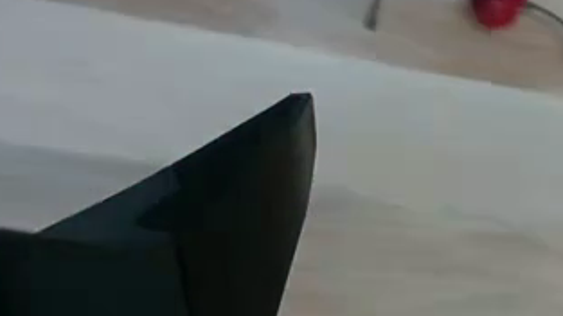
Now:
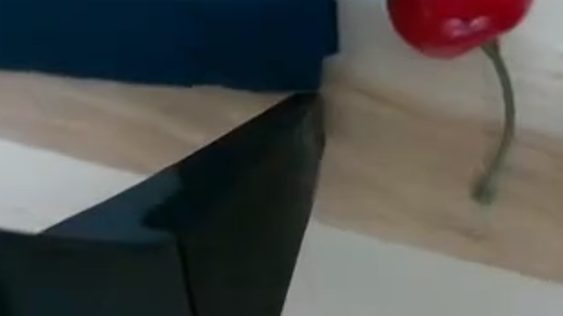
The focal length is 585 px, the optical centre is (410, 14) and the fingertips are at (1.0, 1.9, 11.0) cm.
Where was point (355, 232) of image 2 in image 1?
[300, 49]
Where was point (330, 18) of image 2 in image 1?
out of view
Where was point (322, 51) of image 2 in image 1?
out of view
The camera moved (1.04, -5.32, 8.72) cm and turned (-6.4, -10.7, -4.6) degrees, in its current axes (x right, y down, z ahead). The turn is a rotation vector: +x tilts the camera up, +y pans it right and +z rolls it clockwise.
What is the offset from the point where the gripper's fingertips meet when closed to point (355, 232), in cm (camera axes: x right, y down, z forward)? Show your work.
Same point in image 1: (300, 49)
Lens distortion: small
Without the rotation = (300, 49) rotated by (6.4, 10.7, 4.6) degrees = (411, -21)
Shift in y = -21 - 232 = -253 px
Pixels from centre = -21 - 14 = -35 px
Depth = (focal length * move down - pixels from centre * move ahead) / shift = (585 * (-5.32) - (-35) * 8.72) / (-253) = (-3112.2 - (-305.2)) / (-253) = -2807 / (-253) = 11.1 cm
Right of the camera = (x - centre x) * depth / focal length = (355 - 410) * 11.1 / 585 = -1.0 cm
Down from the camera = (y - centre y) * depth / focal length = (232 - 14) * 11.1 / 585 = 4.1 cm
From the fingertips = (right, down, depth) - fingertips = (-1.0, 4.1, 11.1) - (1.0, 1.9, 11.0) = (-2.0, 2.2, 0.1) cm
If I closed now, would that point be between the fingertips? no
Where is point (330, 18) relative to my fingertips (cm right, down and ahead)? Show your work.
Same point in image 1: out of view, so can't triangulate
Estimated depth ≈ 9.5 cm
Right of the camera = (x - centre x) * depth / focal length = (330 - 410) * 9.5 / 585 = -1.3 cm
Down from the camera = (y - centre y) * depth / focal length = (18 - 14) * 9.5 / 585 = 0.1 cm
From the fingertips = (right, down, depth) - fingertips = (-1.3, 0.1, 9.5) - (1.0, 1.9, 11.0) = (-2.3, -1.8, -1.5) cm
If I closed now, would that point be between the fingertips? no
